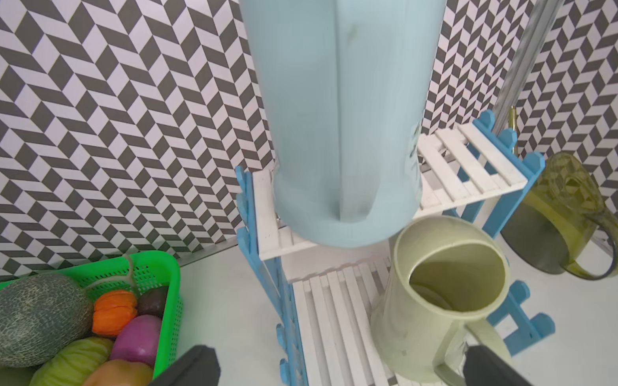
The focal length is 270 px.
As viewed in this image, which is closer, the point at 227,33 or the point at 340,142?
the point at 340,142

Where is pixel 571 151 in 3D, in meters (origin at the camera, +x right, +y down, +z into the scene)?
(0.579, -0.087, 0.574)

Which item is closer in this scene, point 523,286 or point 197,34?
point 523,286

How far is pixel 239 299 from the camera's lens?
49.2 centimetres

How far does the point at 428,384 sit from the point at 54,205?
2.092 feet

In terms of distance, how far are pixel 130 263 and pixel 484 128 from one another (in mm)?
558

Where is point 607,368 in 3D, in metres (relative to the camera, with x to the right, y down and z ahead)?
(0.444, 0.244, 0.385)

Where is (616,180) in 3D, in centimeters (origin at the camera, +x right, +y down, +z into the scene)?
(60.8, -2.5, 51.1)

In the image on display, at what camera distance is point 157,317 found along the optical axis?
424 mm

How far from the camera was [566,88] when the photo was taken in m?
0.54

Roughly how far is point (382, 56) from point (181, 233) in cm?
58.2

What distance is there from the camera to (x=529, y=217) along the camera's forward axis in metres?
0.48

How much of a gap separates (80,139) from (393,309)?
481 millimetres

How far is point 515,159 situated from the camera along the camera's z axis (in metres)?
0.27

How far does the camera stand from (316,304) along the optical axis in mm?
473

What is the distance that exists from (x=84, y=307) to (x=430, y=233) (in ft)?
1.66

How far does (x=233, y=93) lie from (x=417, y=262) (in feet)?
1.16

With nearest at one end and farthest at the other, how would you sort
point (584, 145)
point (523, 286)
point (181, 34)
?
point (523, 286) → point (181, 34) → point (584, 145)

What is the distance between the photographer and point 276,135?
161 millimetres

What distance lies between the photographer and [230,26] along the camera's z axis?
0.37 meters

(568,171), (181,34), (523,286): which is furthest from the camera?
(568,171)

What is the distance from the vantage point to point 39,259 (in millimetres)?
488

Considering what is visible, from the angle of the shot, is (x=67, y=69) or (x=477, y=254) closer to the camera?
(x=477, y=254)
